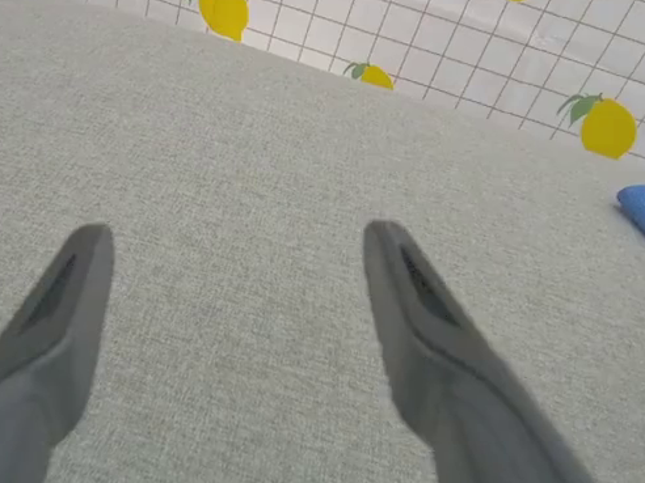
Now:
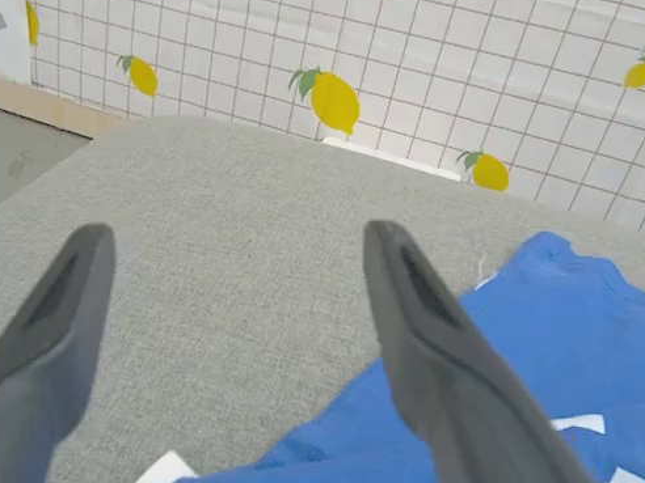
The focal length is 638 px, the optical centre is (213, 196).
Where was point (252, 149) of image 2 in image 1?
[121, 34]
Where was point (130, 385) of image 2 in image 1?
out of view
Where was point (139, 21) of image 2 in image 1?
out of view
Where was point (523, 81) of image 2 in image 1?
out of view
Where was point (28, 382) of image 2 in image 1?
on the gripper
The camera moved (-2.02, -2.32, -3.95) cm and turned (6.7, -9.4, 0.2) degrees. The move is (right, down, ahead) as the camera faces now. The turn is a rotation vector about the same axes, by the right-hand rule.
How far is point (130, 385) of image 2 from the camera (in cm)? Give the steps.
In image 1: out of view, so can't triangulate
Estimated depth ≈ 27.4 cm
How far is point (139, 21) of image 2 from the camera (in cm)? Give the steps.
In image 1: out of view, so can't triangulate
Estimated depth ≈ 105.8 cm
